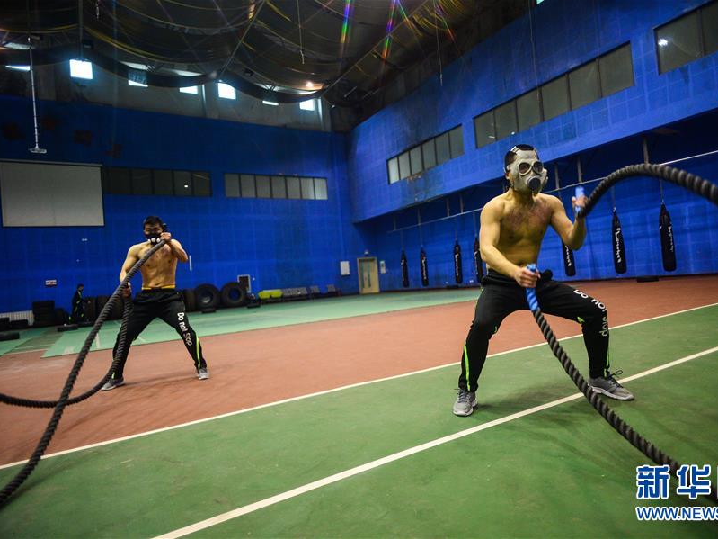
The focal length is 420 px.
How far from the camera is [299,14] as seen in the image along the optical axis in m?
14.4

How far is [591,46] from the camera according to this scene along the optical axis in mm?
13754

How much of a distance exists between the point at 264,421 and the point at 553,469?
2102 mm

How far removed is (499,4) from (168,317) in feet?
61.5

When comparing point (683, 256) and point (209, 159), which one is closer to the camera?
point (683, 256)

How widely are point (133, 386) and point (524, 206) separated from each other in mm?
4717

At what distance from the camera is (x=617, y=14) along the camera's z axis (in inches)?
513

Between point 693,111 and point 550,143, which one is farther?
point 550,143

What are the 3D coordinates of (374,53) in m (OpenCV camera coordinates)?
(0.74, -10.17, 19.60)

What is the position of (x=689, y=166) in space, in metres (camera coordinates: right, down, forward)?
(10.61, -3.28, 12.97)

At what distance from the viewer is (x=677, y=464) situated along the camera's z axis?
1808 millimetres

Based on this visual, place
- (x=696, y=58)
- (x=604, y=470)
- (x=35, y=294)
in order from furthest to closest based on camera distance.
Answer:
(x=35, y=294) > (x=696, y=58) > (x=604, y=470)

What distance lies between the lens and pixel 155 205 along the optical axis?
2098 cm

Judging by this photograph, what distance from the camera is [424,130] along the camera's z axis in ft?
68.1

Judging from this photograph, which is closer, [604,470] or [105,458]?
[604,470]

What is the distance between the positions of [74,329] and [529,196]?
1720 centimetres

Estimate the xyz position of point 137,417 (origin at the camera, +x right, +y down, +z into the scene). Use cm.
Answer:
(-195, 131, 375)

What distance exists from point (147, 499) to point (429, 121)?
812 inches

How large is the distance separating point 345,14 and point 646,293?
518 inches

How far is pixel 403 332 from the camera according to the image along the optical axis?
7469 mm

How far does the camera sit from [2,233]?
18121 millimetres

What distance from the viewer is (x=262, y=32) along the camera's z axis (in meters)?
15.3

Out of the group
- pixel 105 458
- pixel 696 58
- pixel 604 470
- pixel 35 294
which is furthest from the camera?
pixel 35 294
